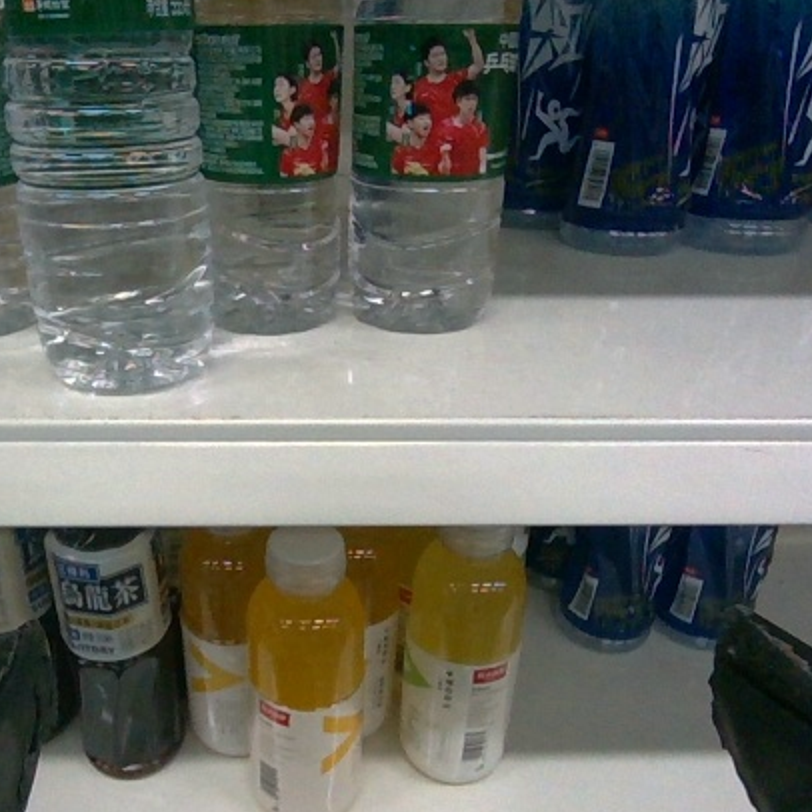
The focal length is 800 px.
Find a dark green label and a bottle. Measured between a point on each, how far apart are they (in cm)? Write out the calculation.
Dark green label: at (437, 85), depth ~ 29.0 cm
Bottle: at (303, 613), depth ~ 40.2 cm
Gap in the image plane ~ 21.9 cm
Depth gap = 40.2 - 29.0 = 11.2 cm
Straight-line distance = sqrt(gap in the image plane**2 + depth gap**2) = sqrt(21.9**2 + 11.2**2) = 24.6 cm
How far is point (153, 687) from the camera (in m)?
0.470
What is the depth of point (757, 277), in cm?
42.0
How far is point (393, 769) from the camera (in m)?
0.506
